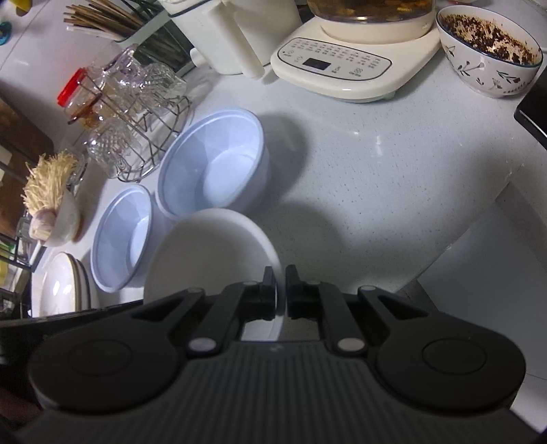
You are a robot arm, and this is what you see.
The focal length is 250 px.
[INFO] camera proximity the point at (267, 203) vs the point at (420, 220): the point at (420, 220)
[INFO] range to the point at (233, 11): 230 mm
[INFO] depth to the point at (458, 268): 143 mm
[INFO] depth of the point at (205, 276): 175 mm
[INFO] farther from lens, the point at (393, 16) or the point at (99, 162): the point at (99, 162)
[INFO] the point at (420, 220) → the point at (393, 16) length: 197 mm
